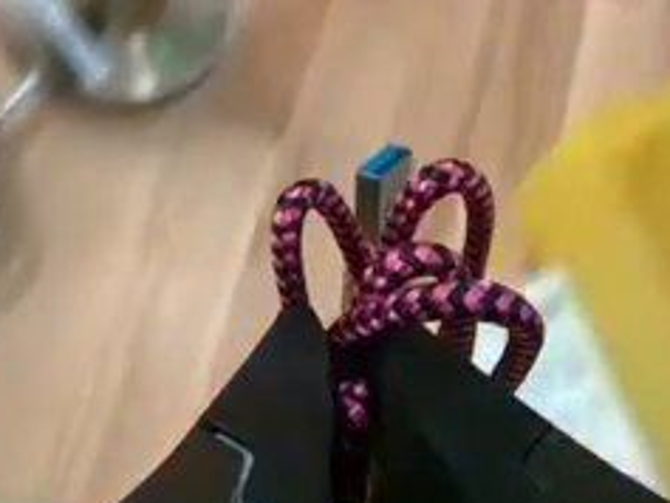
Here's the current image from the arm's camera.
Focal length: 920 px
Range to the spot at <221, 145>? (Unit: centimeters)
38.4
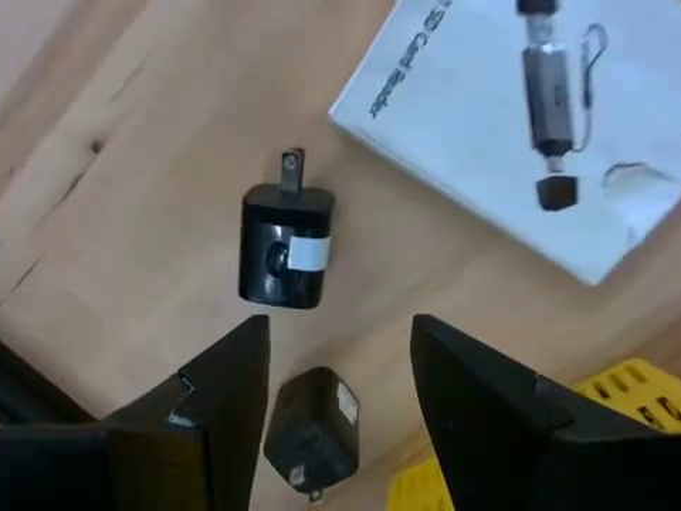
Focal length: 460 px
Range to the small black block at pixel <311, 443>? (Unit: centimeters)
18.1
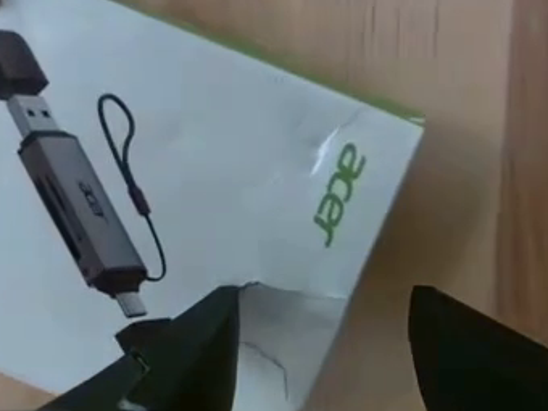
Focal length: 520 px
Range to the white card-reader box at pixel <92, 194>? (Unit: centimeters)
10.7
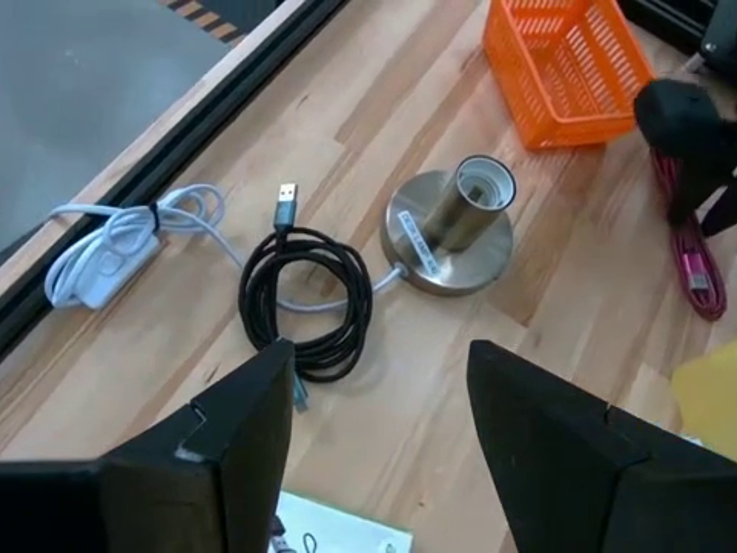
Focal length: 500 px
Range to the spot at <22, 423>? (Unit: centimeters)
28.0
